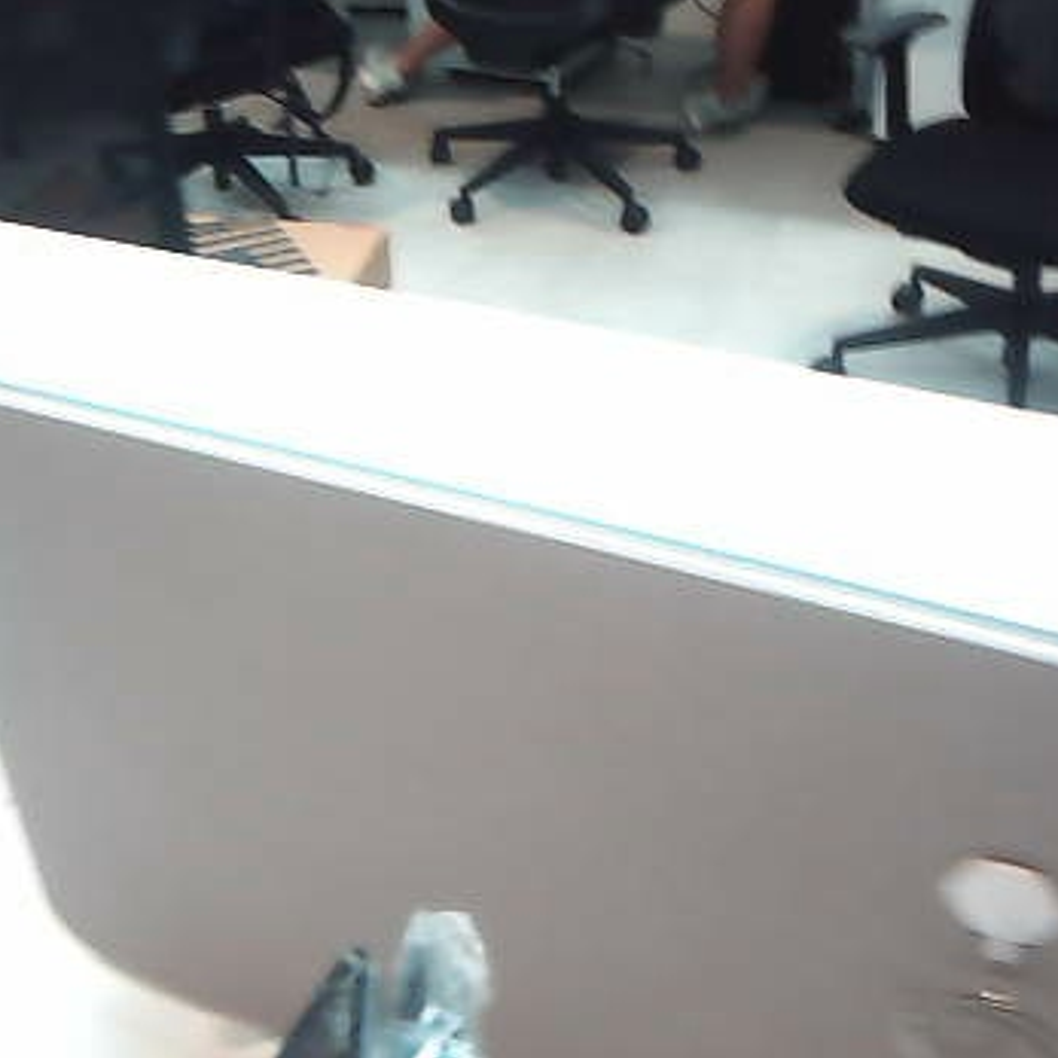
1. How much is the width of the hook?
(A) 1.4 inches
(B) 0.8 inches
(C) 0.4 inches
A
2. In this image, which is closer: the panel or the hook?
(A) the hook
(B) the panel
A
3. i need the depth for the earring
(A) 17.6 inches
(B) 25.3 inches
A
